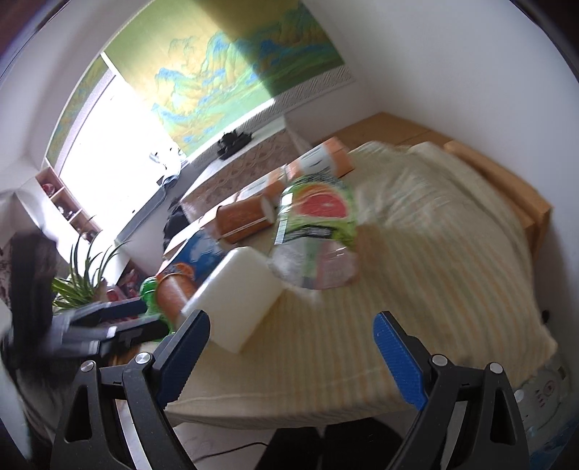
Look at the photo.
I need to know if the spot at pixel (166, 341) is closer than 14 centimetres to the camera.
Yes.
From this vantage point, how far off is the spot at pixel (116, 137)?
About 163.5 centimetres.
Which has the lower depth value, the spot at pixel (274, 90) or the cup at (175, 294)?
The cup at (175, 294).
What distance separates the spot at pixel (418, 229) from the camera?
About 20.4 centimetres.
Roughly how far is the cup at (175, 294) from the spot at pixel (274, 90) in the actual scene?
About 163.8 centimetres.
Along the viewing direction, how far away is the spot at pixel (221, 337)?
About 20.3 centimetres.
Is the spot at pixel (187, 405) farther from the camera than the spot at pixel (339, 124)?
No.
